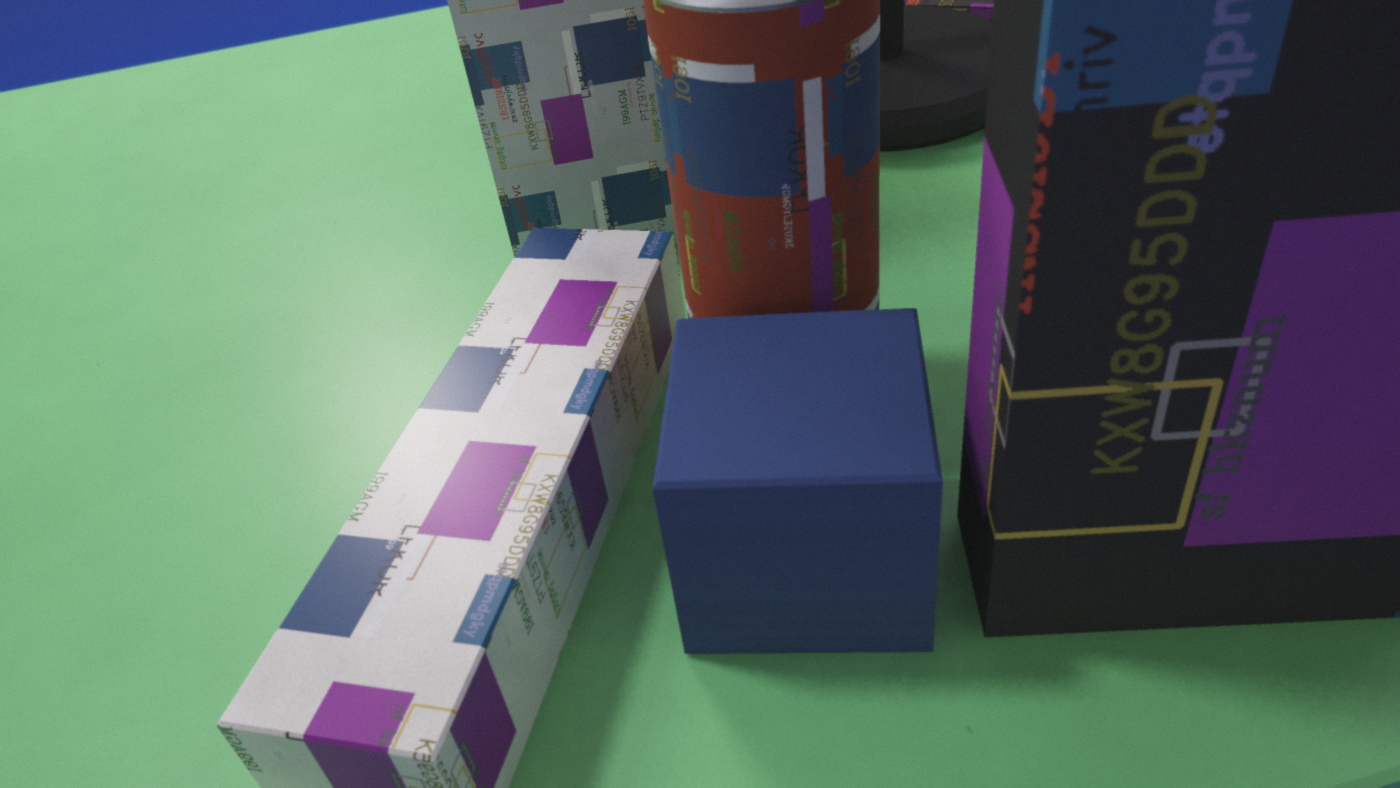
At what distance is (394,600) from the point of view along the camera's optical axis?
0.736ft

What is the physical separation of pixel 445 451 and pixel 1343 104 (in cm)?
19.7

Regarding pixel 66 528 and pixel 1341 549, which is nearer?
pixel 1341 549

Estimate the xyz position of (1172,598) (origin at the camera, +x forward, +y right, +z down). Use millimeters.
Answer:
(235, 105, 46)

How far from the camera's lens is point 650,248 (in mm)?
321

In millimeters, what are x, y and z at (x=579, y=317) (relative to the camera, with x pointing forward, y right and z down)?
(297, -34, -22)

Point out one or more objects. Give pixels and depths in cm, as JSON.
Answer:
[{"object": "box", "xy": [472, 534], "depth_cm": 23.7}]

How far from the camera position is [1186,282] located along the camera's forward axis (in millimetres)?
181

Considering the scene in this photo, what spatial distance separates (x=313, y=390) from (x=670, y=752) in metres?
0.19

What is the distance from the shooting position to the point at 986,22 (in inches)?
18.63

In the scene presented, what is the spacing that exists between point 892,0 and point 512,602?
32.1 centimetres

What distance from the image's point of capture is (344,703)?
8.10 inches

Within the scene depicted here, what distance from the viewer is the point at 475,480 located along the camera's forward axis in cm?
25.0

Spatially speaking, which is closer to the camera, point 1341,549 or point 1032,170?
point 1032,170

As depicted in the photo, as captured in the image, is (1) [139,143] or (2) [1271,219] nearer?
(2) [1271,219]

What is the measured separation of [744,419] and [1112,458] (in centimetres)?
7.4

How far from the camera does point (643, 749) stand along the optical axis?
0.23 metres

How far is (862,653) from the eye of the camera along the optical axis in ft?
0.81
